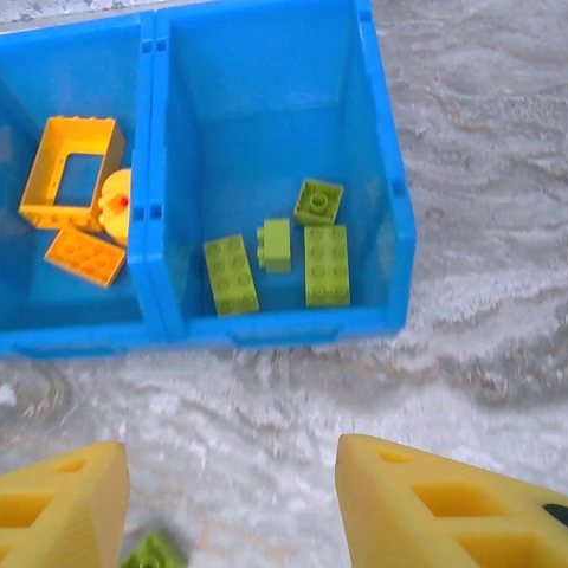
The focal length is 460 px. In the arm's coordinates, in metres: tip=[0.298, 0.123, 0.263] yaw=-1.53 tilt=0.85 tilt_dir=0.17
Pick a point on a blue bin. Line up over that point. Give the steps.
Blue bin: at (156, 326)
Spot straight below the gripper: (287, 473)
Error right in the image ≈ -0.074 m
Error up in the image ≈ 0.089 m
Image right, in the arm's axes = (cos(yaw), sin(yaw)) = (cos(-1.53), sin(-1.53)) = (0.041, -0.999)
Image up, in the arm's axes = (-sin(yaw), cos(yaw)) = (0.999, 0.041)
Move = error right × image right + error up × image up = -0.074 × (0.041, -0.999) + 0.089 × (0.999, 0.041) = (0.086, 0.078) m
Target = tip + move = (0.298, 0.123) + (0.086, 0.078) = (0.384, 0.201) m
Distance to move = √(0.086² + 0.078²) = 0.116 m
Lined up already (within 0.02 m)? 0.116 ≥ 0.02, so no
